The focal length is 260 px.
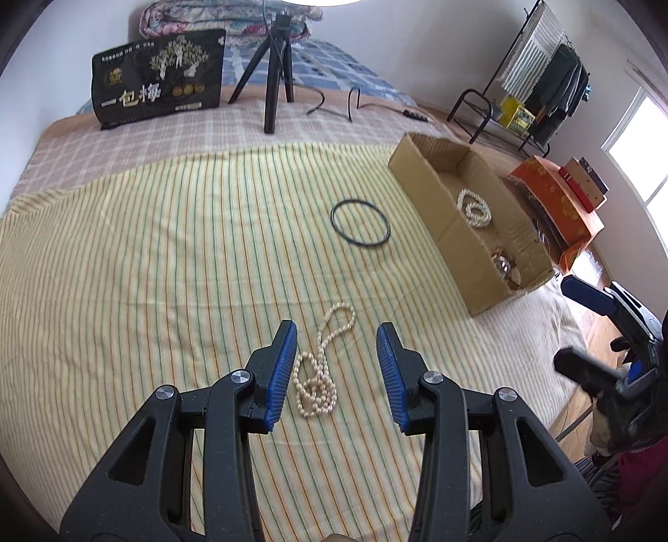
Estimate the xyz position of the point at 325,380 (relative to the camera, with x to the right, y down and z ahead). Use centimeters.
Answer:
(-0.8, 9.0, 18.3)

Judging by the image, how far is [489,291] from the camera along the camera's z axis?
0.231m

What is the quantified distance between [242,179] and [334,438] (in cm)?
27.2

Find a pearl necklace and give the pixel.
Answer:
(318, 367)

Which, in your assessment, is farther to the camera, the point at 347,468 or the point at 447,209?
the point at 447,209

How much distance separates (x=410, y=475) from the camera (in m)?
0.153

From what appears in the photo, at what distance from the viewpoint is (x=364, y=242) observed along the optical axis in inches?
10.60

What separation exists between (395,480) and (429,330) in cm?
14.6

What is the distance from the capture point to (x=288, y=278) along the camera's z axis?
0.221 m

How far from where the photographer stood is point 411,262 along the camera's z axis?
0.272 m

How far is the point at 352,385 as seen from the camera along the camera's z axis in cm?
18.7

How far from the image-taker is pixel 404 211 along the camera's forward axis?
1.034 feet

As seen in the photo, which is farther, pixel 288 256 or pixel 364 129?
pixel 364 129

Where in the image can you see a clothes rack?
[539,84]

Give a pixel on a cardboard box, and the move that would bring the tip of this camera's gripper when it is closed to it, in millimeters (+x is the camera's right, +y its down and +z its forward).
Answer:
(434, 196), offset (118, -114, 152)

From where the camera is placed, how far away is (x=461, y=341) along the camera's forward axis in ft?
0.778

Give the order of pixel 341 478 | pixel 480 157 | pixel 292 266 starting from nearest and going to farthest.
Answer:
pixel 341 478 < pixel 292 266 < pixel 480 157

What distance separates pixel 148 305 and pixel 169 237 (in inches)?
2.78

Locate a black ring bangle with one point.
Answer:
[360, 225]

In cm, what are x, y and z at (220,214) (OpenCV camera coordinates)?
(-11.5, -4.9, 23.5)

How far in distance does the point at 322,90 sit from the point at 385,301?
509 millimetres
